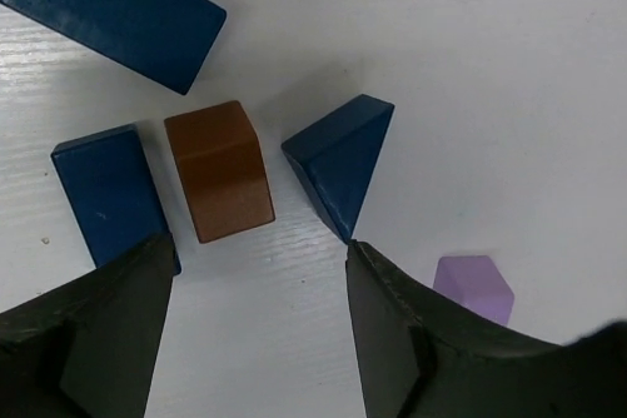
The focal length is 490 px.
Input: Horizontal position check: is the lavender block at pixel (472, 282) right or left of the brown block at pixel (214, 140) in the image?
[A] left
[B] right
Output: B
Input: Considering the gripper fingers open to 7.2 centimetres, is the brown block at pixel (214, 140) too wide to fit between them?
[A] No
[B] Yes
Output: A
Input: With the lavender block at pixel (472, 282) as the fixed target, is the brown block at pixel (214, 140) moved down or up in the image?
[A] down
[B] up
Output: A
